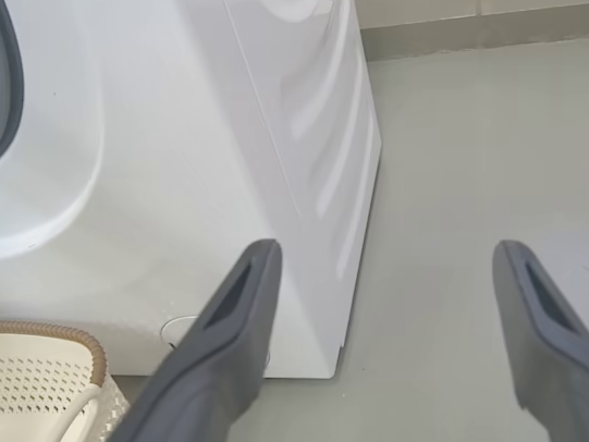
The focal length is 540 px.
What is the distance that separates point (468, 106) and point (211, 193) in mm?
580

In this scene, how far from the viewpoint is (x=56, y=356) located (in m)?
0.552

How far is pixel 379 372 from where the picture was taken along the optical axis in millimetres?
534

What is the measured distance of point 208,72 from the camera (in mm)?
316

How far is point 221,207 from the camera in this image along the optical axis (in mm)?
387

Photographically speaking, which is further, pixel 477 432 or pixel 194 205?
pixel 477 432

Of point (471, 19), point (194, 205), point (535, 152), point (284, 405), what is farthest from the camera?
point (471, 19)

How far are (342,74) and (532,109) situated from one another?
37.7 centimetres

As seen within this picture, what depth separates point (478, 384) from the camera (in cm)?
48.9

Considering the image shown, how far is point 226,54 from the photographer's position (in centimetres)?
33.4

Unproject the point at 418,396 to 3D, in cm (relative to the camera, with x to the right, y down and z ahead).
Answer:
(11.9, 16.5, 50.1)

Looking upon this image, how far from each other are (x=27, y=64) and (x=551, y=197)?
573 mm

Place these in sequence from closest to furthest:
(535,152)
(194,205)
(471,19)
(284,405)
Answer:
(194,205), (284,405), (535,152), (471,19)

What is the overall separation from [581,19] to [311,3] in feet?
2.057

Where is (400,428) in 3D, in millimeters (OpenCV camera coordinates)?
(98, 187, 486)

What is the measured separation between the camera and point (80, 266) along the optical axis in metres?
0.478

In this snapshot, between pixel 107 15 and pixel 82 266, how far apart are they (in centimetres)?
24.2

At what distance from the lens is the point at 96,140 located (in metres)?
0.380

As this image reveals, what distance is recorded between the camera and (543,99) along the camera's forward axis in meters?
0.776

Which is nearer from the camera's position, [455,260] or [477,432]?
[477,432]

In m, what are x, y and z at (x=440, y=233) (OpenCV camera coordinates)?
(0.184, 0.017, 0.645)

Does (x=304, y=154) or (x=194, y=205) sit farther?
(x=304, y=154)

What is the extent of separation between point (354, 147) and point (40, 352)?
38.3 cm
